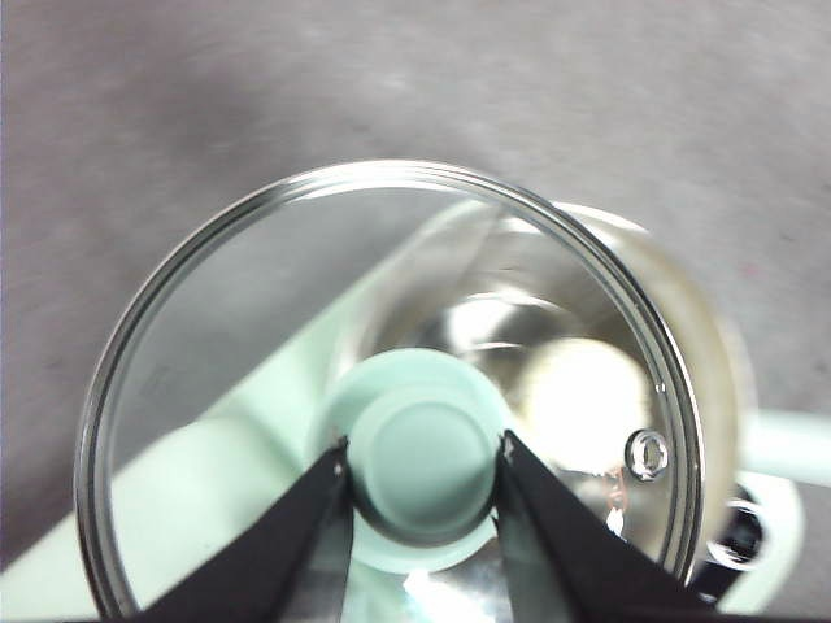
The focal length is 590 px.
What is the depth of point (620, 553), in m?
0.077
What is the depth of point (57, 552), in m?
0.236
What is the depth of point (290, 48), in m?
0.378
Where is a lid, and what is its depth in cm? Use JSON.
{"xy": [344, 265], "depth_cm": 35.9}
